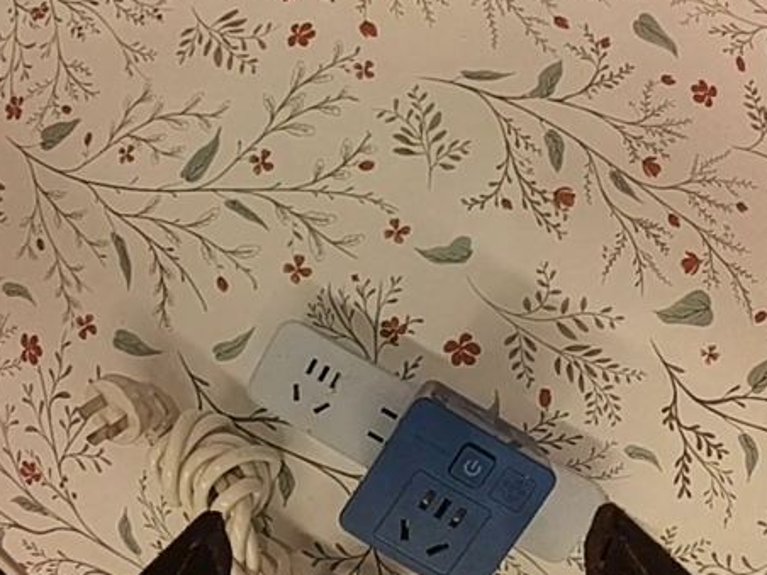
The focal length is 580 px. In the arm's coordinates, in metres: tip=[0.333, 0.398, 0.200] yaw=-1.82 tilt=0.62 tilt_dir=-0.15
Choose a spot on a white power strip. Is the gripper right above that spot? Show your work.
White power strip: pixel (333, 394)
Going straight down, the gripper lands at: (427, 449)
Error right in the picture ≈ -0.044 m
Error up in the picture ≈ 0.016 m
Picture right, in the arm's axes = (cos(yaw), sin(yaw)) = (cos(-1.82), sin(-1.82)) = (-0.247, -0.969)
Picture up, in the arm's axes = (-sin(yaw), cos(yaw)) = (0.969, -0.247)
Move = error right · picture right + error up · picture up = -0.044 · (-0.247, -0.969) + 0.016 · (0.969, -0.247) = (0.026, 0.039) m
Target = tip + move = (0.333, 0.398) + (0.026, 0.039) = (0.359, 0.437) m
Distance to move = √(0.026² + 0.039²) = 0.047 m
Lined up (within 0.02 m)? 0.047 ≥ 0.02, so no
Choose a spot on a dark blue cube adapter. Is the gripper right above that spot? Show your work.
Dark blue cube adapter: pixel (457, 484)
Going straight down, the gripper lands at: (427, 449)
Error right in the picture ≈ 0.010 m
Error up in the picture ≈ -0.013 m
Picture right, in the arm's axes = (cos(yaw), sin(yaw)) = (cos(-1.82), sin(-1.82)) = (-0.247, -0.969)
Picture up, in the arm's axes = (-sin(yaw), cos(yaw)) = (0.969, -0.247)
Move = error right · picture right + error up · picture up = 0.010 · (-0.247, -0.969) + (-0.013) · (0.969, -0.247) = (-0.015, -0.006) m
Target = tip + move = (0.333, 0.398) + (-0.015, -0.006) = (0.318, 0.392) m
Distance to move = √((-0.015)² + (-0.006)²) = 0.016 m
Lined up (within 0.02 m)? 0.016 < 0.02, so yes
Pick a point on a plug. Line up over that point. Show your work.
Plug: pixel (124, 407)
Going straight down, the gripper lands at: (427, 449)
Error right in the picture ≈ -0.143 m
Error up in the picture ≈ 0.006 m
Picture right, in the arm's axes = (cos(yaw), sin(yaw)) = (cos(-1.82), sin(-1.82)) = (-0.247, -0.969)
Picture up, in the arm's axes = (-sin(yaw), cos(yaw)) = (0.969, -0.247)
Move = error right · picture right + error up · picture up = -0.143 · (-0.247, -0.969) + 0.006 · (0.969, -0.247) = (0.041, 0.137) m
Target = tip + move = (0.333, 0.398) + (0.041, 0.137) = (0.374, 0.535) m
Distance to move = √(0.041² + 0.137²) = 0.143 m
Lined up to begin with (within 0.02 m)? 0.143 ≥ 0.02, so no
